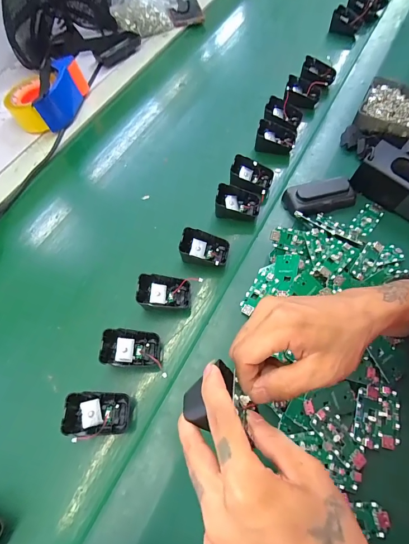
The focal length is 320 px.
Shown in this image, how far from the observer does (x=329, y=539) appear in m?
0.16

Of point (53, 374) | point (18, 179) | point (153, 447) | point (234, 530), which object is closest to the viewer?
point (234, 530)

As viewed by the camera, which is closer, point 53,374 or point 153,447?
point 153,447

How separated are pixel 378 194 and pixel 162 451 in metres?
0.47

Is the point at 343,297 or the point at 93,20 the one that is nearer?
the point at 343,297

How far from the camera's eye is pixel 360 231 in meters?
0.48

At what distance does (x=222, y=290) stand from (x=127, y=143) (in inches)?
13.61

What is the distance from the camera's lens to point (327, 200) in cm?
47.6

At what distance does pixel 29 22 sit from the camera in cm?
69.3

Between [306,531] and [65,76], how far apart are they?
0.72 m

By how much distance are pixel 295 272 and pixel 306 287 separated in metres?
0.03

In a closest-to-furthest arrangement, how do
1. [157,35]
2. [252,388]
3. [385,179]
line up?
1. [252,388]
2. [385,179]
3. [157,35]

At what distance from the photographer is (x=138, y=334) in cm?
40.1

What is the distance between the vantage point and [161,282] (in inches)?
16.94

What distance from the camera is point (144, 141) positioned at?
1.947ft

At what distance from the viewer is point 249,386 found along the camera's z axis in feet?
0.79

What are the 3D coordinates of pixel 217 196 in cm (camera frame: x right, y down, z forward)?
(2.0, -11.3, 47.1)

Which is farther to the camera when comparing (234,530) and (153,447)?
(153,447)

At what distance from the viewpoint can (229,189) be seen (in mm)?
491

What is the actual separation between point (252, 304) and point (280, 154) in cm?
29.7

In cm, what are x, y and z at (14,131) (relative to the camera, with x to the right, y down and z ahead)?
(-36.9, -27.2, 62.3)

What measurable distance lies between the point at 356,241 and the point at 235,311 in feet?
0.65

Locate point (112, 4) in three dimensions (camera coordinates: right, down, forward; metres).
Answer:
(-0.212, -0.614, 0.737)
